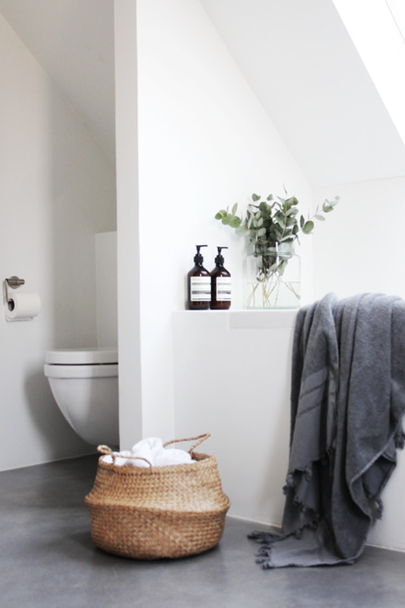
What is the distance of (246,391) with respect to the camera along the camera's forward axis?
2.19 meters

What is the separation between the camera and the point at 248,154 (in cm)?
280

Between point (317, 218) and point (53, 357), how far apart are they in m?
1.28

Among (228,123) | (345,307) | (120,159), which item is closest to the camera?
(345,307)

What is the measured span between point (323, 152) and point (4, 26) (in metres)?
1.52

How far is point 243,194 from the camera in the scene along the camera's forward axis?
109 inches

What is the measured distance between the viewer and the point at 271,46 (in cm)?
265

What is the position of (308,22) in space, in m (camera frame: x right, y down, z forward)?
(0.39, -1.02, 2.50)

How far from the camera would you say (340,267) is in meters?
3.12

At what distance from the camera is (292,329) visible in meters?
2.07

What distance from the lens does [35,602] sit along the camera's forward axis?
5.11 ft

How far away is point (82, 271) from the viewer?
3298 mm

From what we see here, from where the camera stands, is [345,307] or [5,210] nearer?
[345,307]

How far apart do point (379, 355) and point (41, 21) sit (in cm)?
209

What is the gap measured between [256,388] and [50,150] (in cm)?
166

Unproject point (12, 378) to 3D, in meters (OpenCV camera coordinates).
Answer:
(-0.83, 0.32, 3.02)

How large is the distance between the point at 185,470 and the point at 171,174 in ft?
3.38

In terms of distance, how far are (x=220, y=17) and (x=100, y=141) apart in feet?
3.18

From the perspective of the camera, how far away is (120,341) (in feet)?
7.49

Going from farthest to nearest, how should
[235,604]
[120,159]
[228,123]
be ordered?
[228,123]
[120,159]
[235,604]

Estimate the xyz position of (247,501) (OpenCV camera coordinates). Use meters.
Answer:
(0.14, 0.62, 2.19)

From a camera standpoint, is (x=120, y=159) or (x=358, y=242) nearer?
(x=120, y=159)

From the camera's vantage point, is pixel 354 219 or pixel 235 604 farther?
pixel 354 219
